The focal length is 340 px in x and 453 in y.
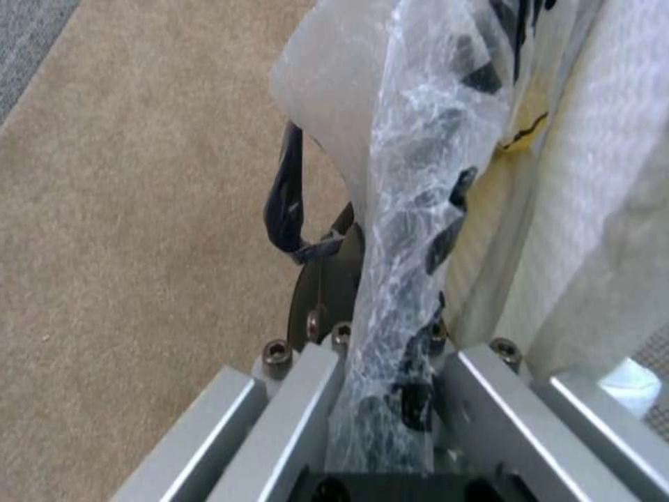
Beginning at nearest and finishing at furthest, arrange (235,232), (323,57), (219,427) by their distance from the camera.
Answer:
(219,427)
(323,57)
(235,232)

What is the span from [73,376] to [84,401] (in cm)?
2.3

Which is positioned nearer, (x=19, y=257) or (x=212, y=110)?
(x=19, y=257)

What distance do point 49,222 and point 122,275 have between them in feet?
0.31

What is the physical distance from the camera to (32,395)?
317 millimetres

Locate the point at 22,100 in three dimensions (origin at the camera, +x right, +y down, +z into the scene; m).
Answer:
(-0.383, -0.141, 0.415)

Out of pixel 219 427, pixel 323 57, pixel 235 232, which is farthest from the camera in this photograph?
pixel 235 232

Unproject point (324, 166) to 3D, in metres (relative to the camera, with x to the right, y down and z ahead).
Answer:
(-0.012, -0.084, 0.444)

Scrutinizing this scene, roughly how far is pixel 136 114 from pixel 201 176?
0.11 metres

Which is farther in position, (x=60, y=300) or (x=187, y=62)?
(x=187, y=62)

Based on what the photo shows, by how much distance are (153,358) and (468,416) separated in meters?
0.34

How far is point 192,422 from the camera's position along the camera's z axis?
0.237 ft

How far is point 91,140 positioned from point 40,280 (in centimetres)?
13.6

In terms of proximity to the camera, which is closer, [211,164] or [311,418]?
[311,418]

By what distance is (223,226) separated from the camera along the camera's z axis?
0.40 metres

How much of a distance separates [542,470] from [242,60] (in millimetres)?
501

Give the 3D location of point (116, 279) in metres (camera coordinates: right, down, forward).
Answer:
(-0.231, 0.021, 0.359)

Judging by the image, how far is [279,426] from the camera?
7.2 cm

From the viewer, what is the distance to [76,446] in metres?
0.31

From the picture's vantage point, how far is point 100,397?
1.062 ft

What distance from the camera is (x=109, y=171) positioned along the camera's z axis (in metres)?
0.39

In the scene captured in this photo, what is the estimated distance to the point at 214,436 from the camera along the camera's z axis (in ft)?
0.23

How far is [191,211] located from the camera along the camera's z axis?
1.292 ft
